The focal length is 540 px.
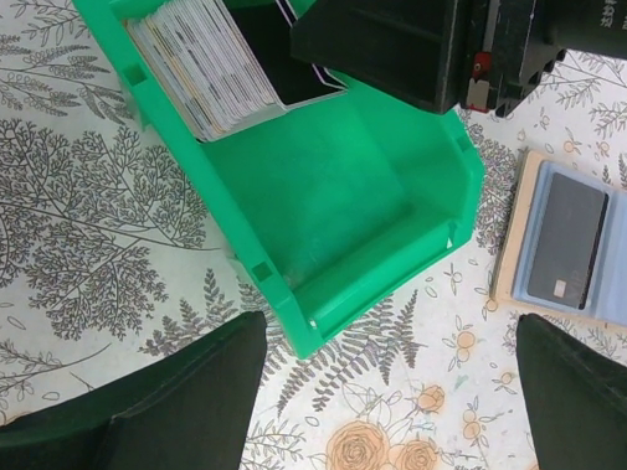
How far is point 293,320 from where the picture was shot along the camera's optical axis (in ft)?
0.790

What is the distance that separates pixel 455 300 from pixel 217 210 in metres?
0.176

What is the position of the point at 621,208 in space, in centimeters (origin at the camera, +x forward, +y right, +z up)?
(35.8, 22.3, 2.0)

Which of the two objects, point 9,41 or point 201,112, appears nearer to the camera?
point 201,112

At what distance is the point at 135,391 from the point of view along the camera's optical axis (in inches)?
3.69

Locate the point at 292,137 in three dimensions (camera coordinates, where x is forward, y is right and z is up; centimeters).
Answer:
(30.7, -1.0, 5.5)

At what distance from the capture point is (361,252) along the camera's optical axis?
1.004 feet

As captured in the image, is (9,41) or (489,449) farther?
(489,449)

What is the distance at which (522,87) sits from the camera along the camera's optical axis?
16.0 centimetres

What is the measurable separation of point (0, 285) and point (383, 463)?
22.4cm

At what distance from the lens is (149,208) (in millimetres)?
290

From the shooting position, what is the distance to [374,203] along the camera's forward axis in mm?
318

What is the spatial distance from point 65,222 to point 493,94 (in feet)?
0.705

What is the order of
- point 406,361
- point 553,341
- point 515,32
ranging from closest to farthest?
point 553,341 < point 515,32 < point 406,361

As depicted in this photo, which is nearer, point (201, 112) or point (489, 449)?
point (201, 112)

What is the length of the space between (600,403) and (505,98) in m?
0.112

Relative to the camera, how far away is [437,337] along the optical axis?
0.329 metres

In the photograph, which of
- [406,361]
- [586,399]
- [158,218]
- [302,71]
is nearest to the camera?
[586,399]

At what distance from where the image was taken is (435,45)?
0.588 feet

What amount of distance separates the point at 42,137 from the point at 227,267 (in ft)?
0.348

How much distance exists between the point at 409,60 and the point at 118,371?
0.209m

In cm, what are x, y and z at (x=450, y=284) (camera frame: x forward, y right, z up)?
(33.2, 8.8, -3.2)

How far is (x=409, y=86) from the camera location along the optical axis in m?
0.187
